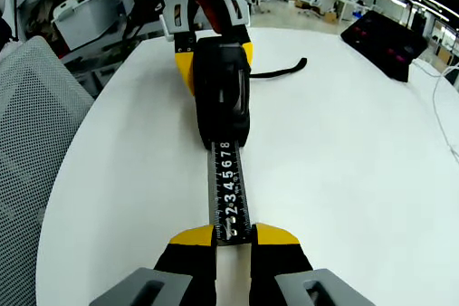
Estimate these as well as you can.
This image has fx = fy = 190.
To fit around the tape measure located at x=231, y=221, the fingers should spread 2 centimeters.
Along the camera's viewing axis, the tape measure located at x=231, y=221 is 11 centimeters out.
